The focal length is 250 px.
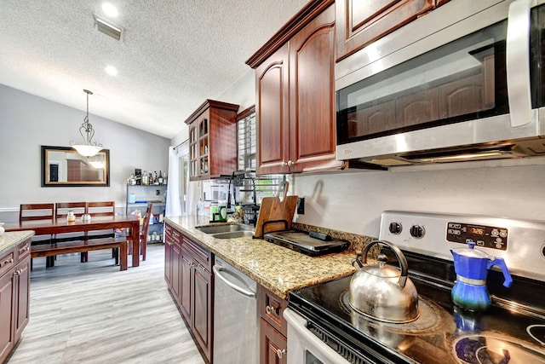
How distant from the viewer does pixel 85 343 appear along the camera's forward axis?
207cm

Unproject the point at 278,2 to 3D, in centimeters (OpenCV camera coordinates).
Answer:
(4, -116, 163)

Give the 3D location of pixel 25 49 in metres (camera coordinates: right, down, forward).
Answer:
(-2.95, -1.58, 3.02)

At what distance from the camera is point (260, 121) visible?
1811 mm

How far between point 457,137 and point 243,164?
7.33ft

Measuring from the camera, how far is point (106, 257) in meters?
4.46

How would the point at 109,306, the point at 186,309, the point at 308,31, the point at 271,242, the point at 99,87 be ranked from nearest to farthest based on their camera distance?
the point at 308,31
the point at 271,242
the point at 186,309
the point at 109,306
the point at 99,87

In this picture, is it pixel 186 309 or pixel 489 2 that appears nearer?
pixel 489 2

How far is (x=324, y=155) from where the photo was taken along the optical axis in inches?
49.9

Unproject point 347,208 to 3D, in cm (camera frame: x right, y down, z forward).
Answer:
(46, 16, 155)

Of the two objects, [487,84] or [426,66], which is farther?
[426,66]

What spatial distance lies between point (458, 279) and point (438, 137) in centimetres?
48

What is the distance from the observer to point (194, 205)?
182 inches

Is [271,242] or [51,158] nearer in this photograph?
[271,242]

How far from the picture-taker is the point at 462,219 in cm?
97

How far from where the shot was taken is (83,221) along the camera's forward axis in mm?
3820

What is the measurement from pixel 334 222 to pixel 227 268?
2.37 ft

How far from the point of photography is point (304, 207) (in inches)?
74.5

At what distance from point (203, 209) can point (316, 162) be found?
2828 millimetres

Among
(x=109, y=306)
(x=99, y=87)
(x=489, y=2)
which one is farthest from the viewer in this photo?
(x=99, y=87)

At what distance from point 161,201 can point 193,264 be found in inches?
170

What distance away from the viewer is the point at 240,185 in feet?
8.93

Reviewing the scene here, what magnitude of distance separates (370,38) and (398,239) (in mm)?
859
